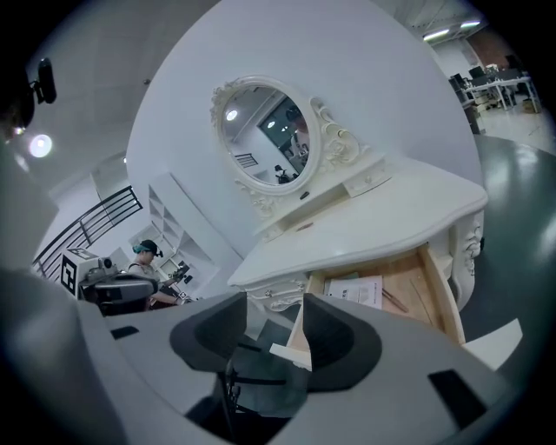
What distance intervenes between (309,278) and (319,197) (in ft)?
1.217

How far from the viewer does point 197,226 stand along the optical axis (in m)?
1.167

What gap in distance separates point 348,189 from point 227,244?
1.208 meters

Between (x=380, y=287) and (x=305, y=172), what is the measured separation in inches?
21.16

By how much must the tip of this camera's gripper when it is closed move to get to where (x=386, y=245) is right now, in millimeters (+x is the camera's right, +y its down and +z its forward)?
(217, -23, 98)

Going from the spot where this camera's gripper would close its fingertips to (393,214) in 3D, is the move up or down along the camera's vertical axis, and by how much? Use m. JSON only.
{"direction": "up", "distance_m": 0.089}

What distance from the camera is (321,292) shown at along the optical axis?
0.374 metres

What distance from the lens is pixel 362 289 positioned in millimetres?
293

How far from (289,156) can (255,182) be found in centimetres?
24.4

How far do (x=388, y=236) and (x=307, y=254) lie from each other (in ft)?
0.716

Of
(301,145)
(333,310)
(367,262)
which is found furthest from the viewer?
(301,145)

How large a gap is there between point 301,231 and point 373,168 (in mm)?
370

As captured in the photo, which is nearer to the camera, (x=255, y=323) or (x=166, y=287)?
(x=166, y=287)

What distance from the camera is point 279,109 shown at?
0.483 m

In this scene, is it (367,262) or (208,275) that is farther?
(208,275)

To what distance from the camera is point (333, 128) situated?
0.429m

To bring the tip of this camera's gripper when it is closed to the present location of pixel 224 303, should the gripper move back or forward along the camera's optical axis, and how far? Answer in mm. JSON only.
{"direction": "back", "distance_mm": 34}

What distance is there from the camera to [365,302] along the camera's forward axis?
26.1 cm

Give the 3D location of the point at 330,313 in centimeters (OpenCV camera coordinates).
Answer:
(3.1, 4.7, 6.3)

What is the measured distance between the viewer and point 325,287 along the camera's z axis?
0.392 meters

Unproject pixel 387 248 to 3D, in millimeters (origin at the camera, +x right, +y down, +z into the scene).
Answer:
(213, 35, 202)

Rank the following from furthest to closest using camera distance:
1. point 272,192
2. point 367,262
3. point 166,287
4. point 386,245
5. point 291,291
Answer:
point 166,287 > point 272,192 > point 291,291 > point 367,262 > point 386,245

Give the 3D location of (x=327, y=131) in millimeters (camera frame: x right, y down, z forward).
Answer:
(212, -404, 445)

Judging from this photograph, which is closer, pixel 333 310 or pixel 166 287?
pixel 333 310

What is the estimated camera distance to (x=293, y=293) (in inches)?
19.02

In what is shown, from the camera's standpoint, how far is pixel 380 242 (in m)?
0.219

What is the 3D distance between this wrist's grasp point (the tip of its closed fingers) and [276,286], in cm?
42.7
